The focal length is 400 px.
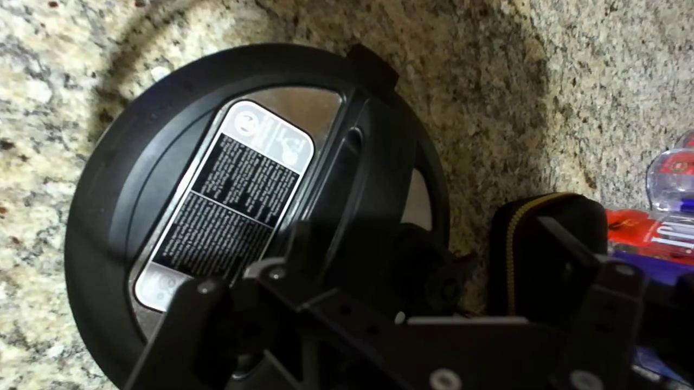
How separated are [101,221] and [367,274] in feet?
0.365

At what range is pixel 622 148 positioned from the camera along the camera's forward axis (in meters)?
0.419

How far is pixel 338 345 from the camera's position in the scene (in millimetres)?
86

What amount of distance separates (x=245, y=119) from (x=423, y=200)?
0.383ft

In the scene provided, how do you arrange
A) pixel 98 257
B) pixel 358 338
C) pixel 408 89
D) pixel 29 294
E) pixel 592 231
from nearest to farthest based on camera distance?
1. pixel 358 338
2. pixel 98 257
3. pixel 29 294
4. pixel 408 89
5. pixel 592 231

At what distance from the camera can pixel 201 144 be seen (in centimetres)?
17.7

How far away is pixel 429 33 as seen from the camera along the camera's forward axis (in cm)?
28.6

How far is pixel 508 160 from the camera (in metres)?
0.337

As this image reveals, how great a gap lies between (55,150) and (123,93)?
1.62 inches

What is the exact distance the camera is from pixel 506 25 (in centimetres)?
32.2

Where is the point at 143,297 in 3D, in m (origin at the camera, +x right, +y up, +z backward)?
(-0.087, -0.043, -0.169)

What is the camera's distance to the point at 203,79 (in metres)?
0.184

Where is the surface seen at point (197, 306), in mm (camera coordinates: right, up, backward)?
(-38, -28, -99)

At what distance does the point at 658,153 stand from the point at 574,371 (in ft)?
1.639

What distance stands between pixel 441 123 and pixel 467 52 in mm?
60

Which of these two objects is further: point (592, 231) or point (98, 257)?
point (592, 231)

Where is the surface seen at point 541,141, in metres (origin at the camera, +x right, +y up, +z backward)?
(0.172, 0.048, -0.355)

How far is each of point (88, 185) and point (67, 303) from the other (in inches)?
2.84

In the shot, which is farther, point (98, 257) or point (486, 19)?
point (486, 19)

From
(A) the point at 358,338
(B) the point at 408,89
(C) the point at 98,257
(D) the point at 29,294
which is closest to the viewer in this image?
(A) the point at 358,338

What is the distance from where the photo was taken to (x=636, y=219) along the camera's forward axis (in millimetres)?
342

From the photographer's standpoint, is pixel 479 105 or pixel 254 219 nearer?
pixel 254 219

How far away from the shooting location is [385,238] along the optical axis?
170mm
